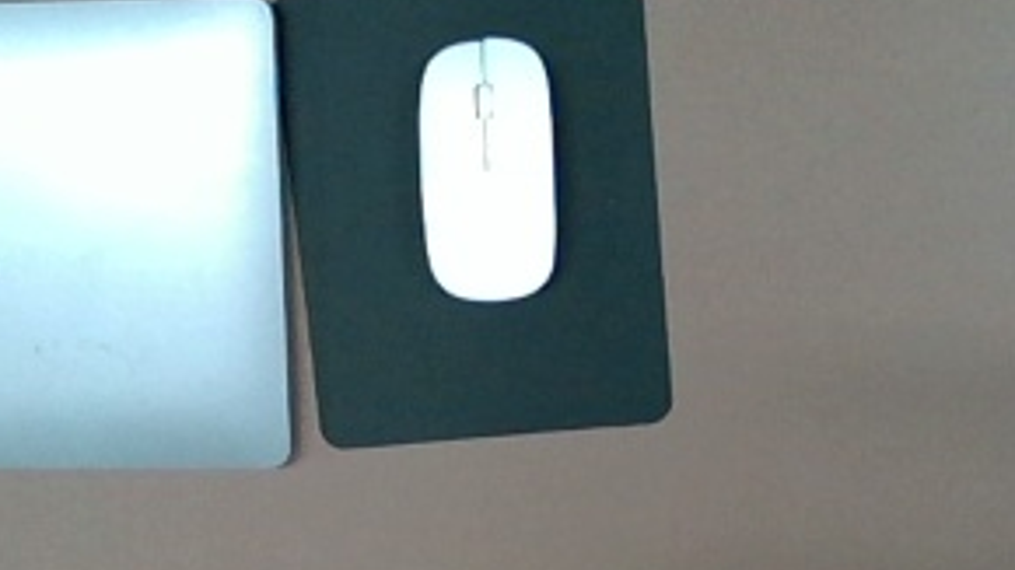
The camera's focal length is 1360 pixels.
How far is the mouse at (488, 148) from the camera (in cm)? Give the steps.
Actual size ≈ 11.6 cm
Endpoints: (488, 36), (488, 302)
Apparent size = 302 - 36 = 266 px
Distance from the camera = focal length · actual size / apparent size = 1360 · 11.6 / 266 = 59.3 cm
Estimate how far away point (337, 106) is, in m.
0.609
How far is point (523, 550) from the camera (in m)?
0.643
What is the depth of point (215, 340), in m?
0.624
